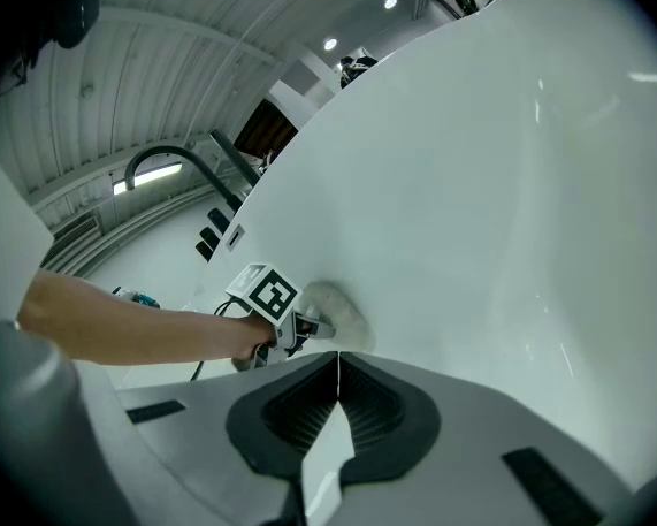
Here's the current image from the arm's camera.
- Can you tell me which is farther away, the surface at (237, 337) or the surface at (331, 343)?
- The surface at (331, 343).
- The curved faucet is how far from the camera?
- 375 millimetres.
